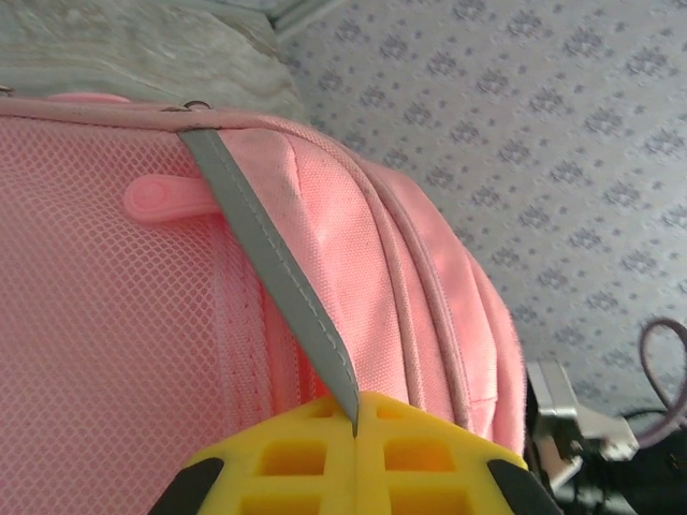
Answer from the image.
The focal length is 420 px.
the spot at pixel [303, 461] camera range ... 7.1 cm
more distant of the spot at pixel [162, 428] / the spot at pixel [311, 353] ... The spot at pixel [162, 428]
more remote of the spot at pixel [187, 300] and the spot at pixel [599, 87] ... The spot at pixel [599, 87]
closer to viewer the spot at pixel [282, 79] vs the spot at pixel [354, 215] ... The spot at pixel [354, 215]
